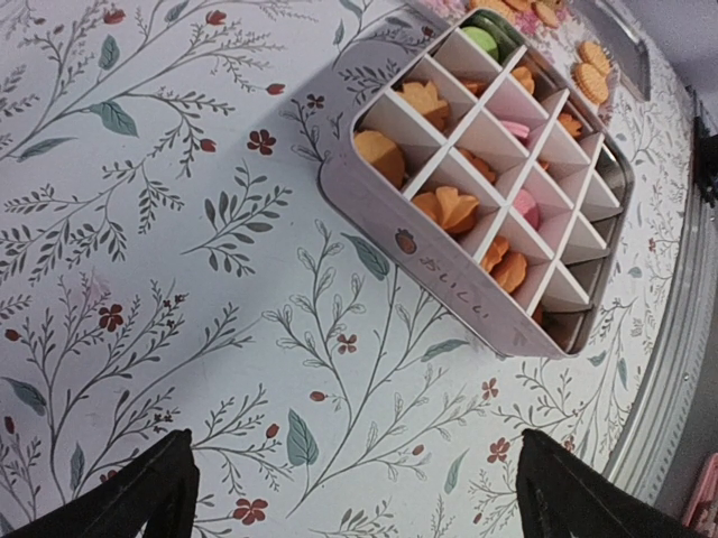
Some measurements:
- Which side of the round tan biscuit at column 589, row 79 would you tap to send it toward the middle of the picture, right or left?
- Right.
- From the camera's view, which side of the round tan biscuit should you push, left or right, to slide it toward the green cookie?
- Right.
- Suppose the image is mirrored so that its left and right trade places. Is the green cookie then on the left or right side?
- Left.
